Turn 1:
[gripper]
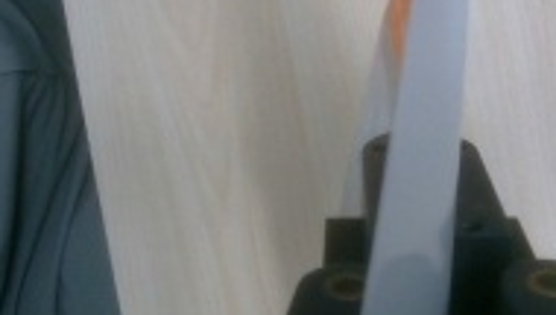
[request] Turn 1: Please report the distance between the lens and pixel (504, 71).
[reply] approximately 12.0 in
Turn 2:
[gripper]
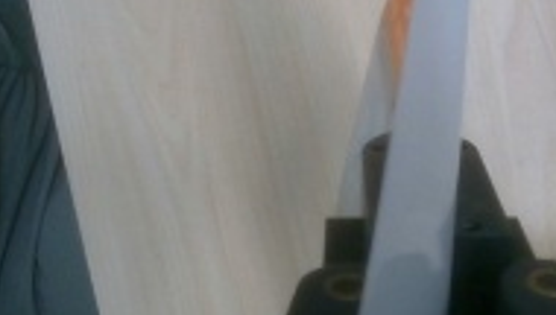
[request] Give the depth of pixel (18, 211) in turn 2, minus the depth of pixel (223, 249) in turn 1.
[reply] 3.9 in
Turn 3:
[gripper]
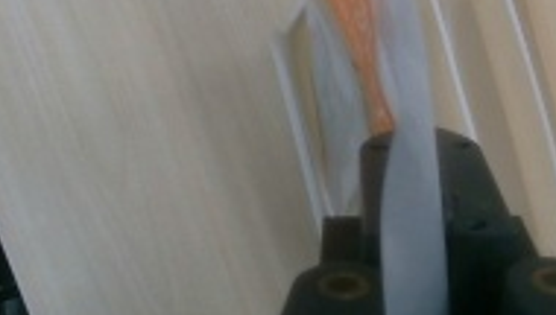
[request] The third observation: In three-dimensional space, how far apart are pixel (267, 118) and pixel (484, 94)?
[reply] approximately 4.0 in
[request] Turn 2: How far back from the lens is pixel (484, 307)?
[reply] approximately 3.0 in
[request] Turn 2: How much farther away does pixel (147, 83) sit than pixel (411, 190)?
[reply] approximately 10.8 in
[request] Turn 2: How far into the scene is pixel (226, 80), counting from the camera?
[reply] approximately 13.6 in
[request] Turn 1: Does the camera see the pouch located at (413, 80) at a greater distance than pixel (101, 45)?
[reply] no
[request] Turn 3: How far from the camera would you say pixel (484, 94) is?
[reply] approximately 11.3 in
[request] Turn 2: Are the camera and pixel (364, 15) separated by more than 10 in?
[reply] yes
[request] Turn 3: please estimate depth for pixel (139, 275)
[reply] approximately 12.3 in
